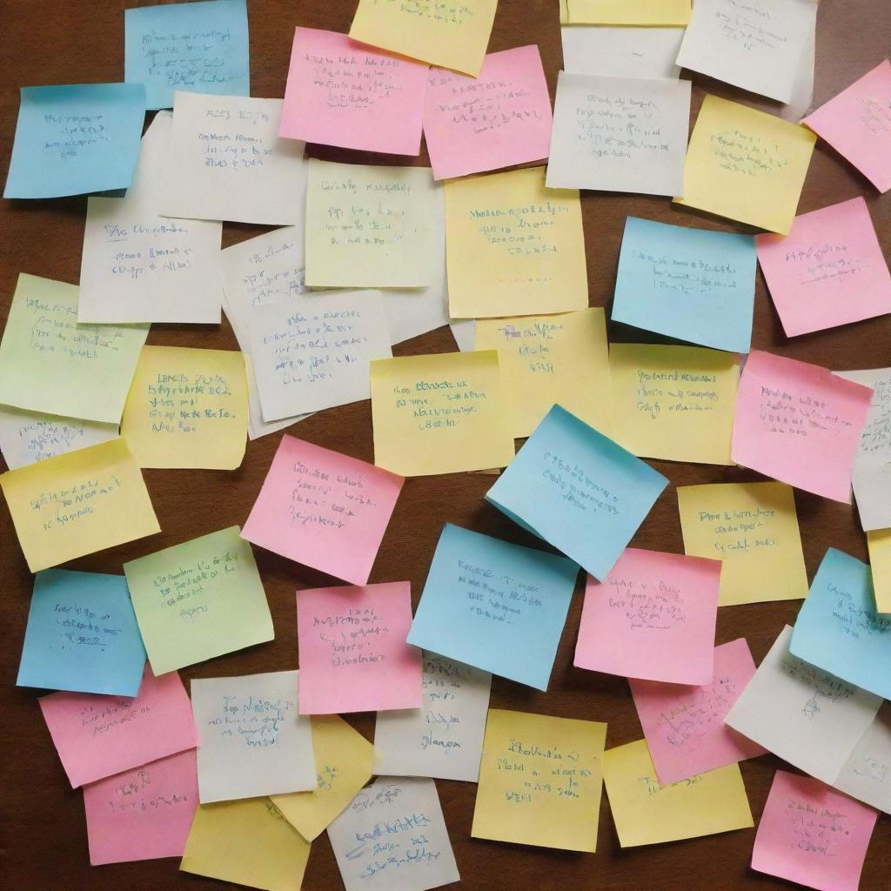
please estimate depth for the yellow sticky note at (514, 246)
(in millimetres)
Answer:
about 699 millimetres
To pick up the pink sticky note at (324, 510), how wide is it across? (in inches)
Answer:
about 2.8 inches
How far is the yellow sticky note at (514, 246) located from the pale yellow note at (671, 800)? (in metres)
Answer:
about 0.325 metres
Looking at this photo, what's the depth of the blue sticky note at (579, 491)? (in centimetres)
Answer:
about 69.5 centimetres
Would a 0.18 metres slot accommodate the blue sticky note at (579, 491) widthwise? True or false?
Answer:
true
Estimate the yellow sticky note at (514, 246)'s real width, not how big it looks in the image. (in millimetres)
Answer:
about 86 millimetres
